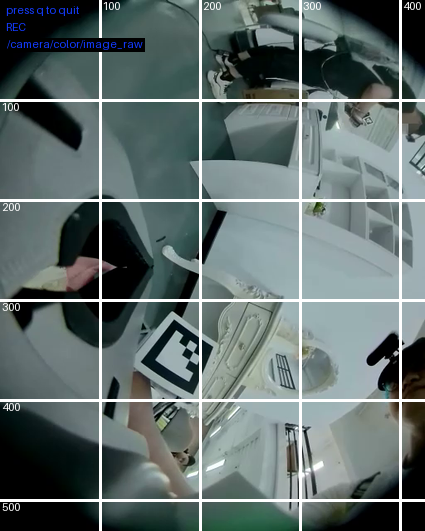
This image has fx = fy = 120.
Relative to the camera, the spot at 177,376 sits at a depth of 8 cm.
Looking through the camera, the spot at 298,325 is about 82 cm away.
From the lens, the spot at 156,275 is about 82 cm away.
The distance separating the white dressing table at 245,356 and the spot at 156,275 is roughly 73 cm.
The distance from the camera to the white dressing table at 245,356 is 52 cm.
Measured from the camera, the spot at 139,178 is 47 cm away.
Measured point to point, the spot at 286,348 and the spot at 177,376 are 98 cm apart.
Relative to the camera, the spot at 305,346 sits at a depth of 70 cm.
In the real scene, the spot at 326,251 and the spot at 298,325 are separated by 65 cm, point to point.
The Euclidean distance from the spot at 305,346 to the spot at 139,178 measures 145 cm.
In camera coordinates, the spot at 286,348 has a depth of 72 cm.
